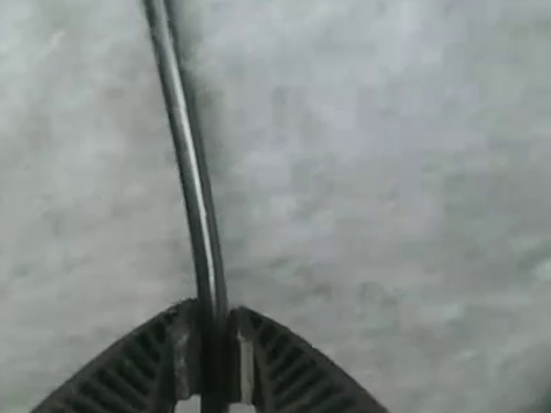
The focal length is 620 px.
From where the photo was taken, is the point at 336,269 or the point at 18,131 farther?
the point at 336,269

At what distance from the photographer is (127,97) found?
0.110 meters

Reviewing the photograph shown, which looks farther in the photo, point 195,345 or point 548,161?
point 548,161

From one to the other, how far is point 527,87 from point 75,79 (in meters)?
0.089

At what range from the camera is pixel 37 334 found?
0.405 ft

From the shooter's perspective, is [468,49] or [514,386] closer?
[468,49]

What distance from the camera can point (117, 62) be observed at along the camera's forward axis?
108 millimetres

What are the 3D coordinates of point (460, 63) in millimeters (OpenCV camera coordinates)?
(36, -28, 124)

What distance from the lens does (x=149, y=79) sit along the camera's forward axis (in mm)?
110

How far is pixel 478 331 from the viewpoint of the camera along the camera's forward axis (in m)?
0.151

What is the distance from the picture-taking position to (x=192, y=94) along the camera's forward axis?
0.366ft

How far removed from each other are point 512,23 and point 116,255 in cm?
9.0

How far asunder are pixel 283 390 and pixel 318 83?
0.057 m

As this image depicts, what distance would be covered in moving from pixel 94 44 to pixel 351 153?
0.053 meters

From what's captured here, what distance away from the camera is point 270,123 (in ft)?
0.390

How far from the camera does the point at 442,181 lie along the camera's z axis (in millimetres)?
133

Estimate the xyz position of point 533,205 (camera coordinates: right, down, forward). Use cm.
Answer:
(5.7, 0.0, 14.1)
